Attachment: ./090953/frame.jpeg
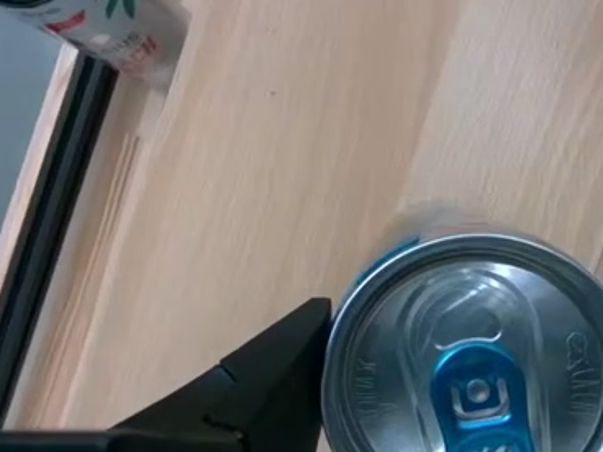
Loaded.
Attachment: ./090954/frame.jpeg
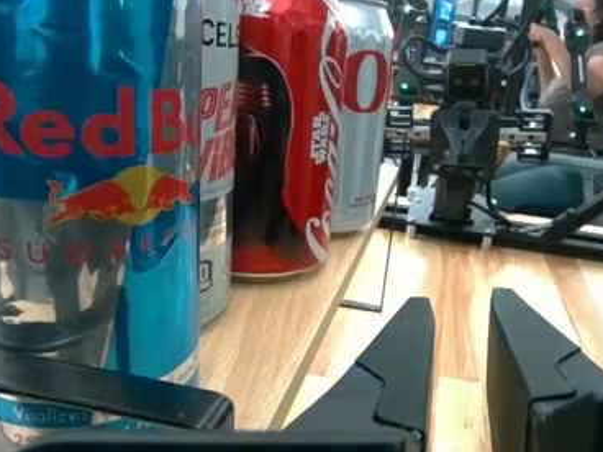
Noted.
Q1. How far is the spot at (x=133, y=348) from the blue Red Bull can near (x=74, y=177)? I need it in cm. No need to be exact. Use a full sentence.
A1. The straight-line distance between the spot at (x=133, y=348) and the blue Red Bull can near (x=74, y=177) is 4 centimeters.

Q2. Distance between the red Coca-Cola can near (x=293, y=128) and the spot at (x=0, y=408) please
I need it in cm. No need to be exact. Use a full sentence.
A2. The red Coca-Cola can near (x=293, y=128) and the spot at (x=0, y=408) sit about 13 centimeters from each other.

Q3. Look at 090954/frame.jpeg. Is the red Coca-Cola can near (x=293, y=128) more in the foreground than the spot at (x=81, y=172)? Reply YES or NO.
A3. NO

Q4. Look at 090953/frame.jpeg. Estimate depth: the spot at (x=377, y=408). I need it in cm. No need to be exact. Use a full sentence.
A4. The distance from the camera to the spot at (x=377, y=408) is 9 centimeters.

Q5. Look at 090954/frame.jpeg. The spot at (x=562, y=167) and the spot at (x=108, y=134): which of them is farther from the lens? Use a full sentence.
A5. Of the spot at (x=562, y=167) and the spot at (x=108, y=134), the one sitting further away is the spot at (x=562, y=167).

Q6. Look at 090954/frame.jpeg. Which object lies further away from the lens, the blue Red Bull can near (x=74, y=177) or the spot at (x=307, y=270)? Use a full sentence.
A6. Comparing how far the blue Red Bull can near (x=74, y=177) and the spot at (x=307, y=270) are from the camera, the farther is the spot at (x=307, y=270).

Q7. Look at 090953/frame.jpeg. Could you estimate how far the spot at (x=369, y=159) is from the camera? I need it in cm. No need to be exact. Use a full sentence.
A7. From the lens, the spot at (x=369, y=159) is about 22 centimeters away.

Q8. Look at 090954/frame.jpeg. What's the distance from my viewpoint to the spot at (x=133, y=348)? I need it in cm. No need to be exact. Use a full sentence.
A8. The estimated depth of the spot at (x=133, y=348) from the camera is 13 centimeters.

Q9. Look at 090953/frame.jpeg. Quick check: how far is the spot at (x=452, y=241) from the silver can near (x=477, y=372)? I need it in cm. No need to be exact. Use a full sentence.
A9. The spot at (x=452, y=241) and the silver can near (x=477, y=372) sit about 2 centimeters from each other.

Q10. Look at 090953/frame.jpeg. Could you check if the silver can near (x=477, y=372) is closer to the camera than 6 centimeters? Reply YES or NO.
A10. NO

